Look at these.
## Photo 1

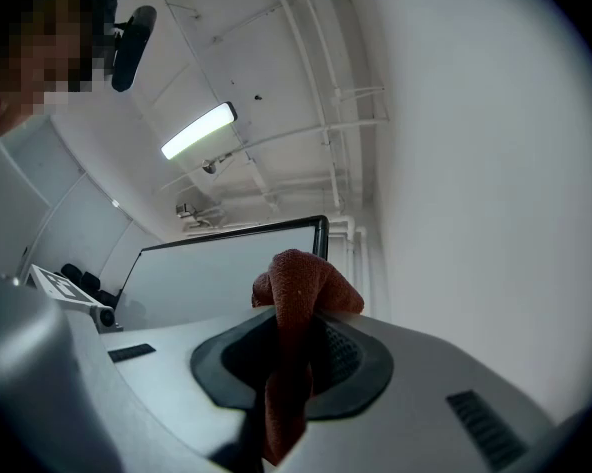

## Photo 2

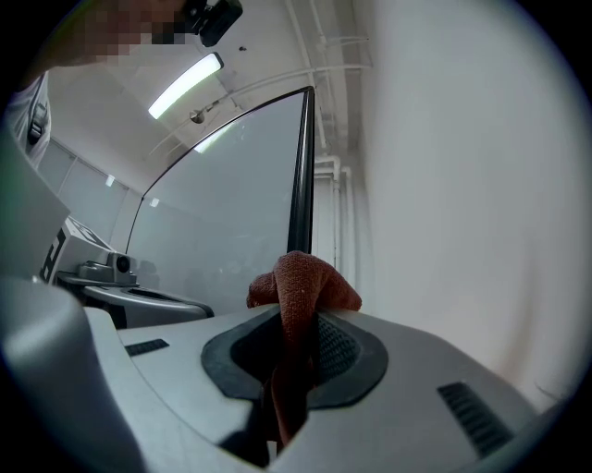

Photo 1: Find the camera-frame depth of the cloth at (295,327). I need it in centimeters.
Estimated at 8.0 cm.
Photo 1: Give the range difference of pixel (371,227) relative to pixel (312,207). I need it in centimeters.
About -40.6 cm.
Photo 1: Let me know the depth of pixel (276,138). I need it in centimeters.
125.6 cm from the camera.
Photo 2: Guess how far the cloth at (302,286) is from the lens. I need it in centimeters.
Close to 8.7 cm.
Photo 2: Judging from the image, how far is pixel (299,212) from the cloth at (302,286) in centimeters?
roughly 7.1 cm
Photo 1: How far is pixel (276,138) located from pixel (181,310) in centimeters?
Around 146.9 cm.
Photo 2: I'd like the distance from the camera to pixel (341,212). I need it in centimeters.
Around 192.9 cm.
